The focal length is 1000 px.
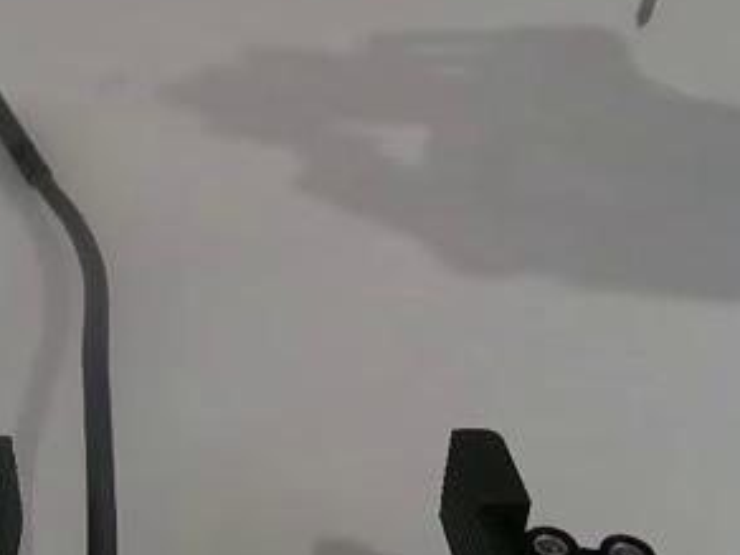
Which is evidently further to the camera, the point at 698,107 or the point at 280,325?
the point at 698,107

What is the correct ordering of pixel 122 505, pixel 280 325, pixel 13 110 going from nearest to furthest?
pixel 122 505, pixel 280 325, pixel 13 110

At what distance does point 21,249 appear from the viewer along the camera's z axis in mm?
244

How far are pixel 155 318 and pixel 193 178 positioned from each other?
0.166 ft

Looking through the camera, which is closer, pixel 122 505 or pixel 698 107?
pixel 122 505

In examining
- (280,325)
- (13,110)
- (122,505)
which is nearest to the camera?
(122,505)

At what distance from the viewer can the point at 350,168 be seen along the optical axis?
0.276 m

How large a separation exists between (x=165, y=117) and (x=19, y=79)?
0.163 ft

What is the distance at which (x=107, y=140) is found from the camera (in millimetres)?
277

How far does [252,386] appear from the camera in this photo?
0.723 ft

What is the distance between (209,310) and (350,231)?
0.044 m

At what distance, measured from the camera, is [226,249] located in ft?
0.820

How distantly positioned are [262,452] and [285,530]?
0.020 meters

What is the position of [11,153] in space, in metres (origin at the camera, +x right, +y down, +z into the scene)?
(-0.095, -0.033, 0.257)

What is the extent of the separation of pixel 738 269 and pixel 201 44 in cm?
16.6

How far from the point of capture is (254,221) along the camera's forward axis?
0.258 m

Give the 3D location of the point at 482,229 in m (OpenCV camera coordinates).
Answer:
(0.027, -0.012, 0.262)

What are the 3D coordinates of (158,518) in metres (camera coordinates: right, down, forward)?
(-0.042, 0.048, 0.195)

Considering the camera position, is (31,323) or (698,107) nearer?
(31,323)

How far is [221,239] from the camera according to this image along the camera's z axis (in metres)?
0.253

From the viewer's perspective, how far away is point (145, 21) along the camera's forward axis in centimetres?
32.0

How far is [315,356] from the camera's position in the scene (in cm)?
22.8

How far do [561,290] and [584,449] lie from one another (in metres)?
0.046
